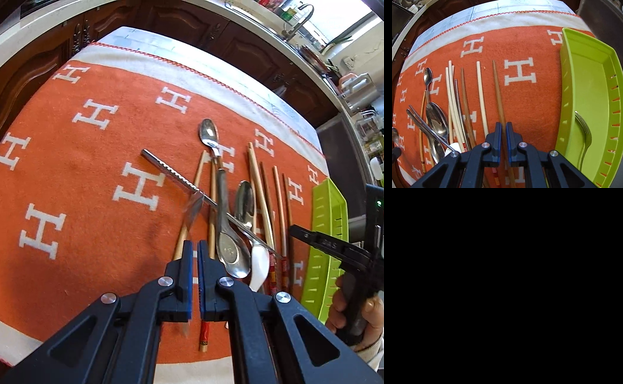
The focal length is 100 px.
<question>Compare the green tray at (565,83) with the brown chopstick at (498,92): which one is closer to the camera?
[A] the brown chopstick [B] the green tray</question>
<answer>[B]</answer>
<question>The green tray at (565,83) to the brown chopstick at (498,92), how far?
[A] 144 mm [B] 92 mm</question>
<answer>[B]</answer>
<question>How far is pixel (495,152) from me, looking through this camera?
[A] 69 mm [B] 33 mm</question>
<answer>[A]</answer>
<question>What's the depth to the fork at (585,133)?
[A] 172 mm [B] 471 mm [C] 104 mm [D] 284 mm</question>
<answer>[C]</answer>
